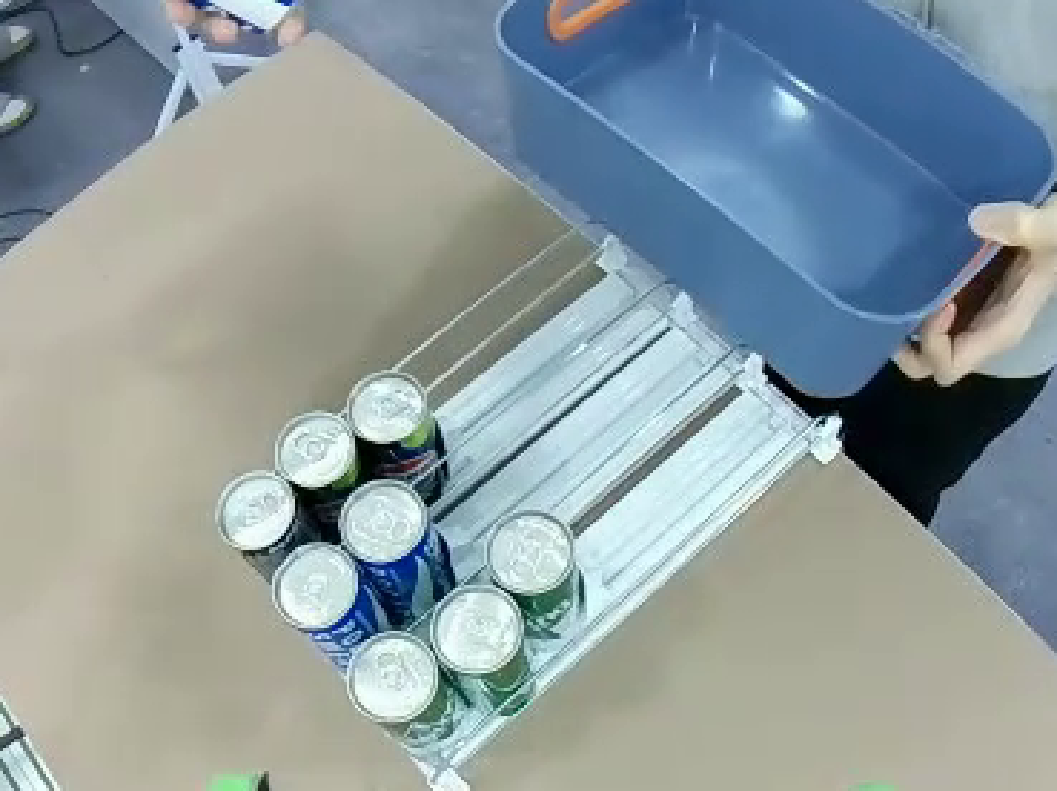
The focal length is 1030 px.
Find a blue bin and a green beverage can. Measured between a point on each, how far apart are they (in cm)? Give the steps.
Blue bin: at (731, 107), depth ≈ 60.6 cm
Green beverage can: at (476, 629), depth ≈ 56.7 cm
Offset in the image plane ≈ 35.5 cm
Depth offset = 60.6 − 56.7 = 3.9 cm
Distance = √(offset in the image plane² + depth offset²) = √(35.5² + 3.9²) = 35.7 cm
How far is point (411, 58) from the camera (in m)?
2.056
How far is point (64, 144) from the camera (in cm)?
205.9
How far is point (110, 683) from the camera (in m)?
0.717
